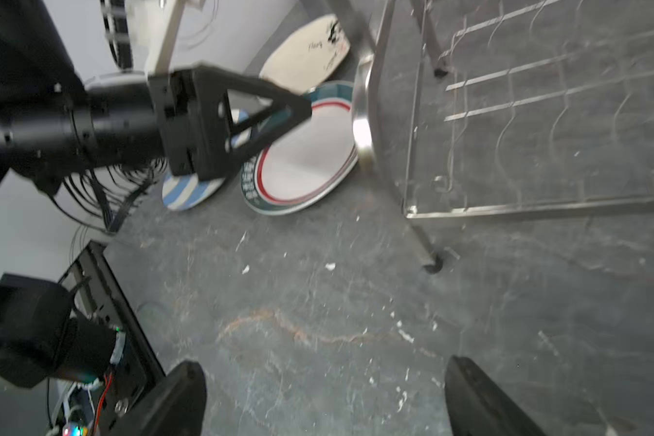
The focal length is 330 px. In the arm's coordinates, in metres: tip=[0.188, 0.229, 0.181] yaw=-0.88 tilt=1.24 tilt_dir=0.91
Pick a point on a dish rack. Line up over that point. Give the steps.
Dish rack: at (611, 96)
Spot straight below the gripper: (464, 434)
Error right in the image ≈ 0.179 m
Error up in the image ≈ 0.205 m
Image right, in the arm's axes = (cos(yaw), sin(yaw)) = (cos(-0.88), sin(-0.88)) = (0.637, -0.771)
Image up, in the arm's axes = (-sin(yaw), cos(yaw)) = (0.771, 0.637)
Move = error right · image right + error up · image up = 0.179 · (0.637, -0.771) + 0.205 · (0.771, 0.637) = (0.272, -0.007) m
Goal = tip + move = (0.188, 0.229) + (0.272, -0.007) = (0.460, 0.222) m
Distance to move = √(0.272² + (-0.007)²) = 0.272 m
Lined up before the move (within 0.02 m)? 0.272 ≥ 0.02, so no
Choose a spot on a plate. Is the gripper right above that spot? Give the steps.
Plate: at (300, 169)
Spot straight below the gripper: (464, 434)
Error right in the image ≈ -0.129 m
Error up in the image ≈ 0.273 m
Image right, in the arm's axes = (cos(yaw), sin(yaw)) = (cos(-0.88), sin(-0.88)) = (0.637, -0.771)
Image up, in the arm's axes = (-sin(yaw), cos(yaw)) = (0.771, 0.637)
Move = error right · image right + error up · image up = -0.129 · (0.637, -0.771) + 0.273 · (0.771, 0.637) = (0.128, 0.273) m
Goal = tip + move = (0.188, 0.229) + (0.128, 0.273) = (0.316, 0.502) m
Distance to move = √(0.128² + 0.273²) = 0.302 m
Lined up (within 0.02 m)? 0.302 ≥ 0.02, so no
